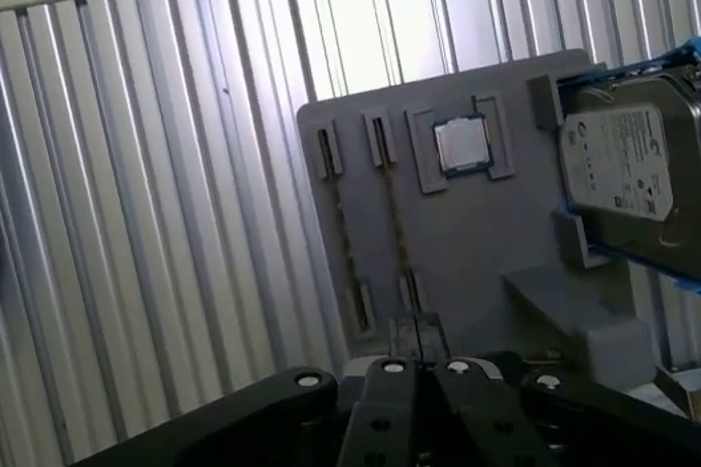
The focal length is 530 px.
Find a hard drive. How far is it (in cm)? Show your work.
Position in the image: (657, 166)
Edge pixels: (651, 63), (668, 271)
Span in pixels = √((668 − 651)² + (271 − 63)²) = 209 px
Real span ≈ 10.4 cm
Depth = focal length × real span / span in pixels = 530 × 10.4 / 209 = 26.4 cm
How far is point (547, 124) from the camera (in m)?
0.341
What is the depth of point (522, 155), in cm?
36.1
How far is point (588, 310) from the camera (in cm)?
26.2
